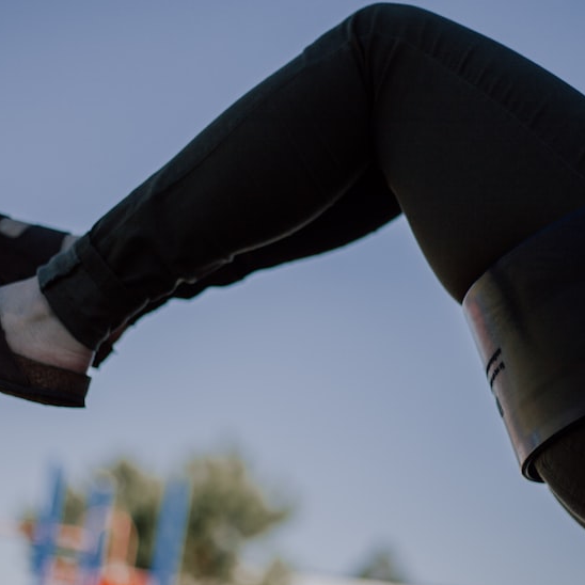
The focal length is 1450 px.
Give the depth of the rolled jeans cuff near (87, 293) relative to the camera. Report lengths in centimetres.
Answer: 145.3 centimetres
